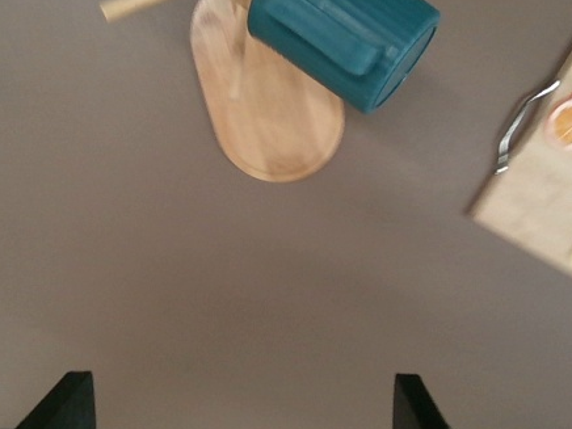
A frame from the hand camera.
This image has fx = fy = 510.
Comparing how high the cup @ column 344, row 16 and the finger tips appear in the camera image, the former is higher.
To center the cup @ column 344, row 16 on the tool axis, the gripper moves 4.7 centimetres to the right and 15.6 centimetres up.
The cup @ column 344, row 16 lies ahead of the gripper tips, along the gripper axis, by 11.9 centimetres.
